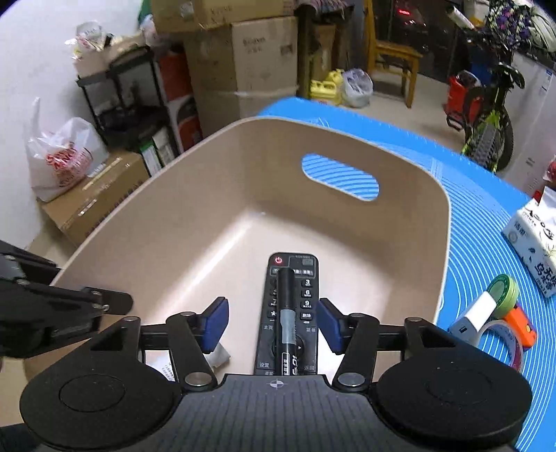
Depth check: is the black remote at pixel (306,296) in front of point (180,34) from the camera's point of view? Answer yes or no.
Yes.

Depth check: is point (247,182) in front of the beige plastic bin at pixel (348,139) from the camera's point of view? Answer yes or no.
No.

How far away does the white power bank at pixel (476,313) sit from the point where this was shot in m?
0.190

Give an estimate of the distance between the white power bank at pixel (476,313) and the black remote at pixel (306,296). (in m)
0.172

Checking: how far is the black marker at pixel (287,313) from my camera right now in m?
0.201

